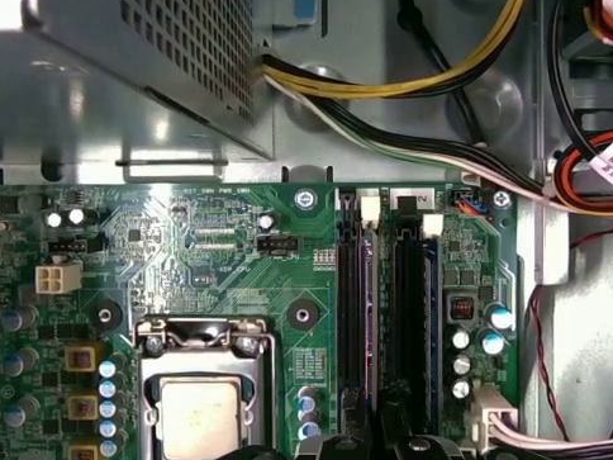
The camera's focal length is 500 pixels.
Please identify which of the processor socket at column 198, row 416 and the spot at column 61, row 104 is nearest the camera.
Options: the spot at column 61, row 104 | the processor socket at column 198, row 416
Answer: the spot at column 61, row 104
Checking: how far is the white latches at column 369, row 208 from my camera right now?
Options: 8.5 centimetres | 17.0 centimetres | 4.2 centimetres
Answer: 17.0 centimetres
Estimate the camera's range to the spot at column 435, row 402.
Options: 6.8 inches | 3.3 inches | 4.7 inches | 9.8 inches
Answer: 6.8 inches
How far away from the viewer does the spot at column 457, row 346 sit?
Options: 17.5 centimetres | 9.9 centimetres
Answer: 17.5 centimetres
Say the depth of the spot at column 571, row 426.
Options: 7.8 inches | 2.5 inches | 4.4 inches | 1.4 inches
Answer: 7.8 inches
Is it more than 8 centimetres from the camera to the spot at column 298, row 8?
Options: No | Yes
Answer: Yes
